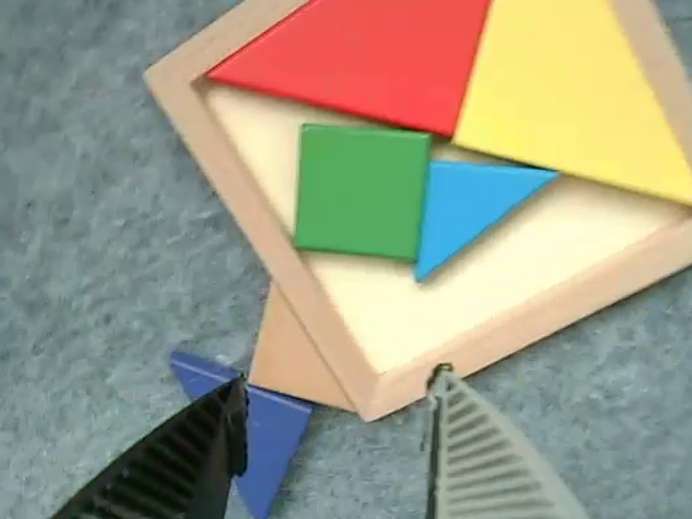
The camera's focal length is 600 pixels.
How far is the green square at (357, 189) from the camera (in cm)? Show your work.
Real size ~ 3.5 cm
Endpoints: (299, 183), (425, 197)
Size in pixels = sqrt((425 - 299)**2 + (197 - 183)**2) = 127 px
Depth = focal length * real size / size in pixels = 600 * 3.5 / 127 = 16.5 cm
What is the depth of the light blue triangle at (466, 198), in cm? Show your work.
Real size ~ 2.3 cm
Endpoints: (437, 160), (488, 227)
Size in pixels = sqrt((488 - 437)**2 + (227 - 160)**2) = 84 px
Depth = focal length * real size / size in pixels = 600 * 2.3 / 84 = 16.4 cm
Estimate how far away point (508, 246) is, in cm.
17.3
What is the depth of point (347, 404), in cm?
18.3
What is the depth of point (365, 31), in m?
0.155
